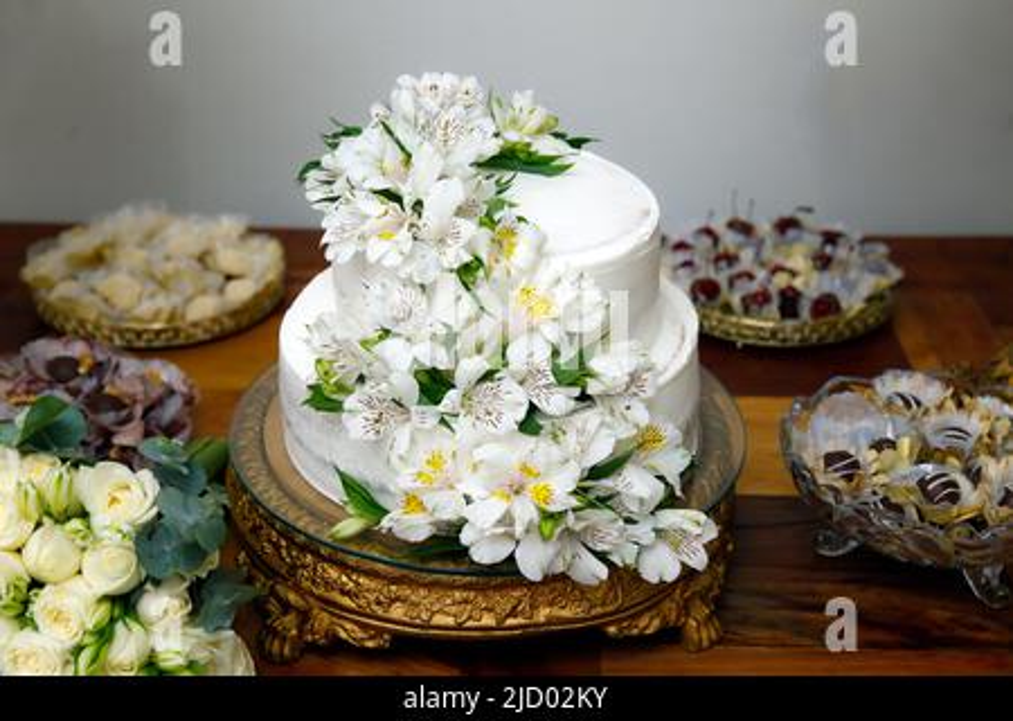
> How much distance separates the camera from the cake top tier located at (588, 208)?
1.28 meters.
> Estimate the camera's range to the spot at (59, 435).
1.23 meters.
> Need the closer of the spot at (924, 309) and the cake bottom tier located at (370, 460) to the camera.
The cake bottom tier located at (370, 460).
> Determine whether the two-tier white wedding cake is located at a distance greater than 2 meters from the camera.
No.
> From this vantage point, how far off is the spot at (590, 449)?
1.20 meters.
